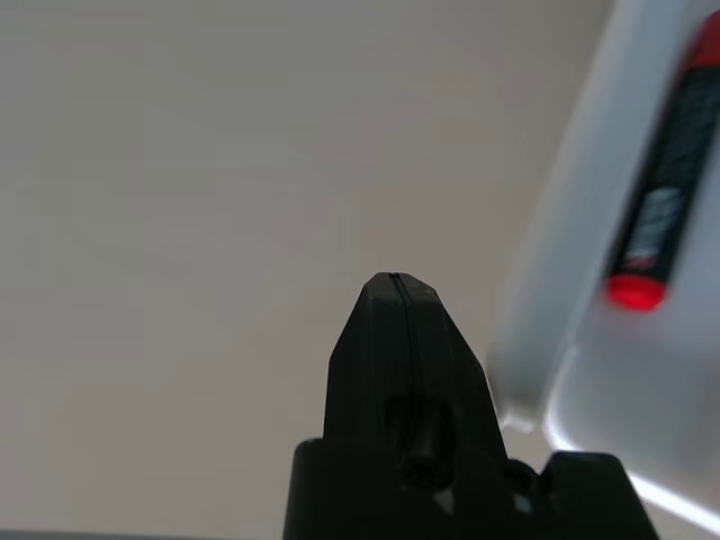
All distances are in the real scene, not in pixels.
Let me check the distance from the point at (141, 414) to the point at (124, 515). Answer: 4.1 centimeters
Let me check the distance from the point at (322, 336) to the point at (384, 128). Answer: 10.6 centimeters
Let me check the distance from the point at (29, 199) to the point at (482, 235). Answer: 30.3 centimeters
